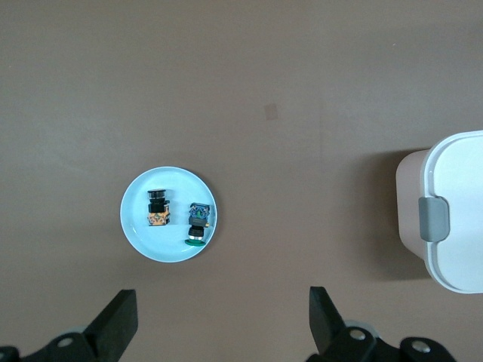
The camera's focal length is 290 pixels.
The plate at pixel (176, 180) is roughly 7.3 inches across.
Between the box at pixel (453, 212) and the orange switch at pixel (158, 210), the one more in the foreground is the box.
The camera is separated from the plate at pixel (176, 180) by 22.2 inches.
